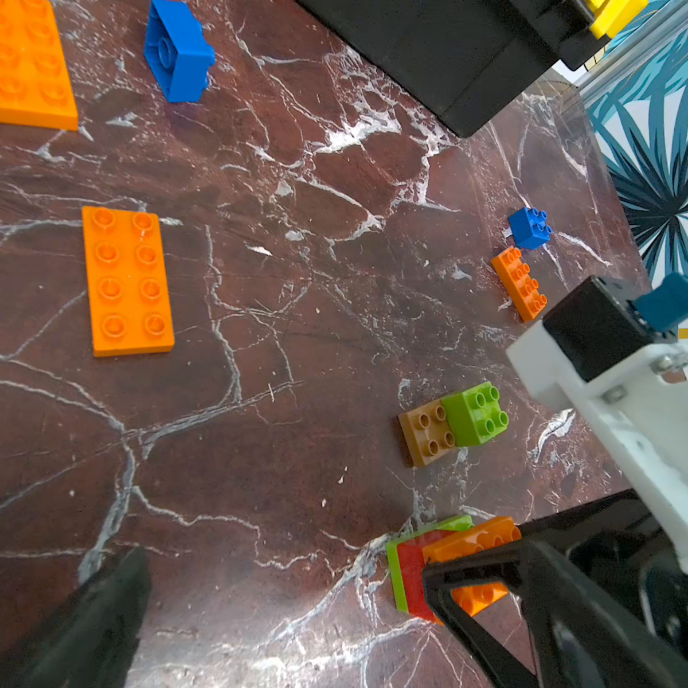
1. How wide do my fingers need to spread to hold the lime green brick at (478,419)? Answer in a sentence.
For the lime green brick at (478,419), the width is 3.6 cm.
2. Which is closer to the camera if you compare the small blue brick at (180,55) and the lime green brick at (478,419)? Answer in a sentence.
Between the small blue brick at (180,55) and the lime green brick at (478,419), the one closer to the camera is the small blue brick.
